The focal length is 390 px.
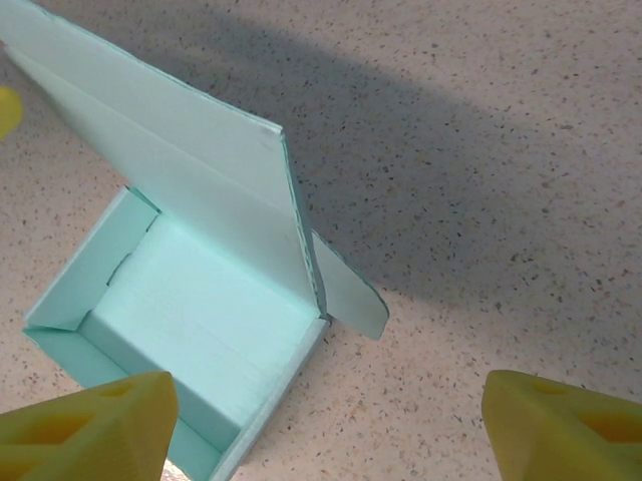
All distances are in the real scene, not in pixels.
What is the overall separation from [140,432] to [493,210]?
0.756ft

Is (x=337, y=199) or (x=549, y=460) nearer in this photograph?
(x=549, y=460)

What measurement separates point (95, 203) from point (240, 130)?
257 mm

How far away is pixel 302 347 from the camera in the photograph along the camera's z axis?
0.206 meters

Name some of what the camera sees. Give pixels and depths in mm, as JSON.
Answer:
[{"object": "box", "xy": [191, 321], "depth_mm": 256}]

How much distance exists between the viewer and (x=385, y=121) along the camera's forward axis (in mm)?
276

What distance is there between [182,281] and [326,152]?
13.3 centimetres

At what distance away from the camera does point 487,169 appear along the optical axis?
0.838 ft

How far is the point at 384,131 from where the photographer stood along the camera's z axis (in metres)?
0.274

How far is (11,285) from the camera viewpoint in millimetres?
284

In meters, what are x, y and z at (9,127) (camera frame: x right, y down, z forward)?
(-0.134, -0.050, 0.166)

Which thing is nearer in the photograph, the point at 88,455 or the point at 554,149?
the point at 88,455

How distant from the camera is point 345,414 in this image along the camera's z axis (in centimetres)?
22.7

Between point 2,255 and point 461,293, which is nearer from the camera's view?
point 461,293

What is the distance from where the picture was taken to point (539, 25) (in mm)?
279

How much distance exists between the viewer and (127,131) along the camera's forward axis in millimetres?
148

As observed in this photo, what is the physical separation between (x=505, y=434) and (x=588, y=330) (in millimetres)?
179

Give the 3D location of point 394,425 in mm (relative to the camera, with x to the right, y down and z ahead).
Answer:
(41, 103, 222)
